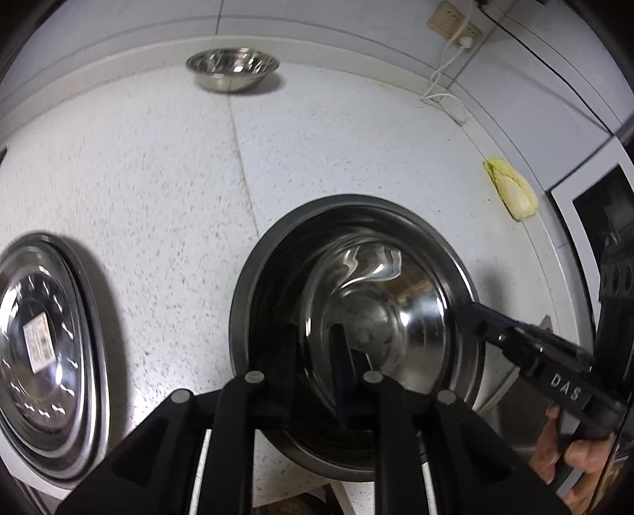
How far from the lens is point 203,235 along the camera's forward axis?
0.170m

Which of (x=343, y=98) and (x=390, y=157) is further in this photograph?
(x=343, y=98)

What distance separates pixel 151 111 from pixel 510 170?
0.618 m

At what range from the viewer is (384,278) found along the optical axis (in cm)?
16.9

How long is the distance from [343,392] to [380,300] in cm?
10.4

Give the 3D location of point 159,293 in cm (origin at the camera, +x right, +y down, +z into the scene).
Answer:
(-10.8, 1.9, 14.5)

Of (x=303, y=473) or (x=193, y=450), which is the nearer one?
(x=193, y=450)

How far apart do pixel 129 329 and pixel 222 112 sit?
0.245 m

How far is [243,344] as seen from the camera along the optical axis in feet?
0.349

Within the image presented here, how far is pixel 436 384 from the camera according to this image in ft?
0.484

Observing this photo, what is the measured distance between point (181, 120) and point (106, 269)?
0.597 feet

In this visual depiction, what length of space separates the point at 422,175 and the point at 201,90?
1.057 feet

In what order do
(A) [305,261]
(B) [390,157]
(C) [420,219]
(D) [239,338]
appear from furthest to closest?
(B) [390,157] → (C) [420,219] → (A) [305,261] → (D) [239,338]

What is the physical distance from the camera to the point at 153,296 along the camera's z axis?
5.61 inches

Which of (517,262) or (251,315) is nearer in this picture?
(251,315)

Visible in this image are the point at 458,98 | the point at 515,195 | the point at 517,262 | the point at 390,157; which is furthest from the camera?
the point at 458,98

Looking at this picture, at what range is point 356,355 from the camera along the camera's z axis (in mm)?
94

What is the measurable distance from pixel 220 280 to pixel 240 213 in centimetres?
5.8

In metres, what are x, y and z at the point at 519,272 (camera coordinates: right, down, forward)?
(0.346, 0.011, 0.301)

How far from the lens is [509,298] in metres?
0.264

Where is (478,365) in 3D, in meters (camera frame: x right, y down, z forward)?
(0.121, 0.072, 0.137)

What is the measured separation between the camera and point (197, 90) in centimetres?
23.5

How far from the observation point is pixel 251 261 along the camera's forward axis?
0.122 meters
